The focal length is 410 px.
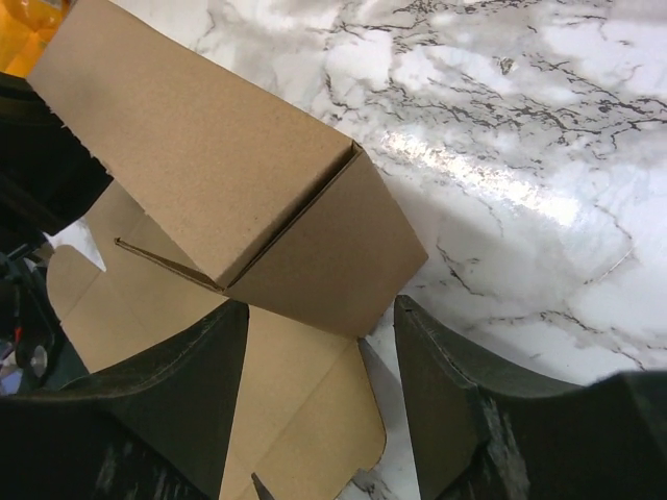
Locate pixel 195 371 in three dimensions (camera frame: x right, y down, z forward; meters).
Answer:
(-0.032, 0.027, 0.093)

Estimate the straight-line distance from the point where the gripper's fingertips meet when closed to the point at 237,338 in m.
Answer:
0.032

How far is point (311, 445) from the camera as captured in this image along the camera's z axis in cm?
20.3

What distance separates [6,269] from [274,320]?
40.9 cm

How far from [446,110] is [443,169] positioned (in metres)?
0.026

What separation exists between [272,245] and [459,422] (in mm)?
58

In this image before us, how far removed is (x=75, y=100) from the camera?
0.503 ft

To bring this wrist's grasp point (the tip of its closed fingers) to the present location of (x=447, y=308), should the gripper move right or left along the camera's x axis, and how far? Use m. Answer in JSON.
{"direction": "right", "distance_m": 0.053}

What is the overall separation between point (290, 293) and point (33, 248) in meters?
0.158

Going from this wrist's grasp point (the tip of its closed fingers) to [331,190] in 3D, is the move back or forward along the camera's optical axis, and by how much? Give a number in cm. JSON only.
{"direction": "back", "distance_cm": 4.6}

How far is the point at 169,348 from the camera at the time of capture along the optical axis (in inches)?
3.82

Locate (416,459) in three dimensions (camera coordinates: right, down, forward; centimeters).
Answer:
(2.2, 5.6, 11.0)

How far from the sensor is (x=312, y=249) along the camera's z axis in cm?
11.5

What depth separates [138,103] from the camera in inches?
5.28

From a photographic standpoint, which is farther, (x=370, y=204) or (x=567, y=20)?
(x=567, y=20)

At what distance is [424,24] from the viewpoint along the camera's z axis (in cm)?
18.8

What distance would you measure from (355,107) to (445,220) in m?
0.077

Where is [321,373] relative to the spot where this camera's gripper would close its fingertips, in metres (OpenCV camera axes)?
(-0.001, 0.041, 0.055)

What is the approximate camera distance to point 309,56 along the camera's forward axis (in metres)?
0.228

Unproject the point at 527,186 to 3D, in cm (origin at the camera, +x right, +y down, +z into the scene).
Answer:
(7.4, -2.5, 15.7)

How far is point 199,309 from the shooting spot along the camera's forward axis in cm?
25.8

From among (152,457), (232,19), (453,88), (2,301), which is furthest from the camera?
(2,301)

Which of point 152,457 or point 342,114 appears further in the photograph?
point 342,114

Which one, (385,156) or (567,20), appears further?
(385,156)

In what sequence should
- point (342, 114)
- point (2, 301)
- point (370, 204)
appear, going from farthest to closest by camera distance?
1. point (2, 301)
2. point (342, 114)
3. point (370, 204)

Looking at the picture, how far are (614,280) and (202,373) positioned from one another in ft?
0.445

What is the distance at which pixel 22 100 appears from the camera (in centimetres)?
18.4
